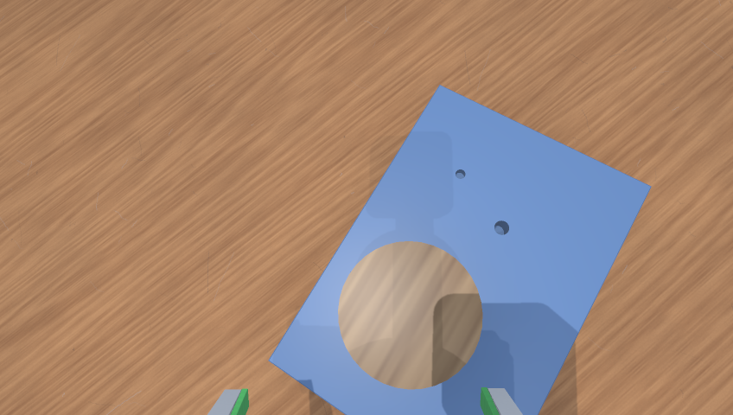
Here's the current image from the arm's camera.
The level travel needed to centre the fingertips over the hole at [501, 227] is 83 mm.
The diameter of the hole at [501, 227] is 7 mm.
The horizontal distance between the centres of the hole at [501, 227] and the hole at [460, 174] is 31 mm.
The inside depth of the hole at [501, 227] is 11 mm.
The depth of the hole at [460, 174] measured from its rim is 5 mm.
